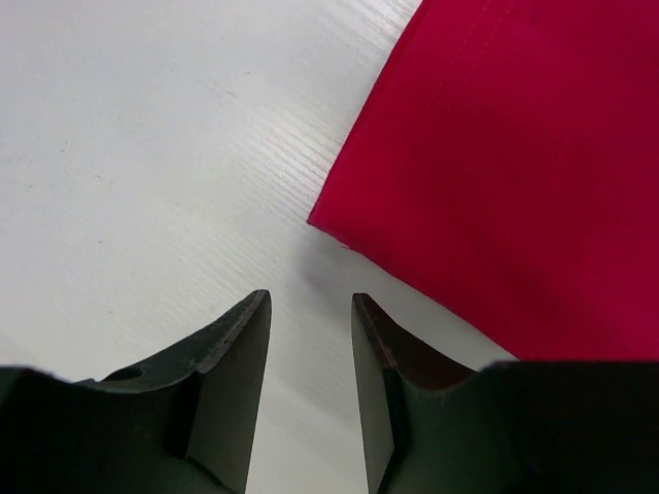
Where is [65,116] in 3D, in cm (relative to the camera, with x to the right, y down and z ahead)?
(-11.3, -5.9, 17.3)

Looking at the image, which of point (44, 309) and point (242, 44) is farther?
point (44, 309)

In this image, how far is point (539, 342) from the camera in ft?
0.504

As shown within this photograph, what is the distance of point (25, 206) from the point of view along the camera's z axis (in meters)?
0.196

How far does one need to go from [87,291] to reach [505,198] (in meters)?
0.201

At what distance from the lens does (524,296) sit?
14.9 cm

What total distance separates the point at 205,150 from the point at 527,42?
11.9cm

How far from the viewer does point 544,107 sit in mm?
126

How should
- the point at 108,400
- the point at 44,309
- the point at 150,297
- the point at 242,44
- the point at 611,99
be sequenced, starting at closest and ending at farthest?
the point at 108,400 → the point at 611,99 → the point at 242,44 → the point at 150,297 → the point at 44,309

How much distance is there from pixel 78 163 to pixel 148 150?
38mm

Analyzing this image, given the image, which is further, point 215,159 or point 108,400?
point 215,159

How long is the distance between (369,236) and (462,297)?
43 millimetres

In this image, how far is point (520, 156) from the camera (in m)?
0.133

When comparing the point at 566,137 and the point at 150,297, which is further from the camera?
the point at 150,297

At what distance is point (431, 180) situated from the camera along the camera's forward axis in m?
0.143

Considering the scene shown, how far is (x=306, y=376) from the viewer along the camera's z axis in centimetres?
18.8

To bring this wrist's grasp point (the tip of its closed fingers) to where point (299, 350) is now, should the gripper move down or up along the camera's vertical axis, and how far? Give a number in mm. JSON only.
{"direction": "down", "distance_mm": 27}

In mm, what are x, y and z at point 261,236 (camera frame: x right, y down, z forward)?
(-27, -7, 169)

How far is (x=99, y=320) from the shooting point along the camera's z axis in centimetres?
21.1

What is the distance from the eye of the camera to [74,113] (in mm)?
171

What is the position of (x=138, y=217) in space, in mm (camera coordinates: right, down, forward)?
(-85, -16, 181)

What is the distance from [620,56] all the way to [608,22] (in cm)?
1.0

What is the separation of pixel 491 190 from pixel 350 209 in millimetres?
51

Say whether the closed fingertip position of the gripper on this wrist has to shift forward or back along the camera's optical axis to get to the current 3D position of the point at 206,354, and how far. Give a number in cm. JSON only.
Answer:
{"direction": "back", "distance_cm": 6.4}

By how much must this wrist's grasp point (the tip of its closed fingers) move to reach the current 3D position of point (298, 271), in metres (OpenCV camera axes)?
(-0.006, -0.009, 0.021)

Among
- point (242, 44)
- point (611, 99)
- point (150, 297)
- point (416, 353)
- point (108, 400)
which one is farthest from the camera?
point (150, 297)

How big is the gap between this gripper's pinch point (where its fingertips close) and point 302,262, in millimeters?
23
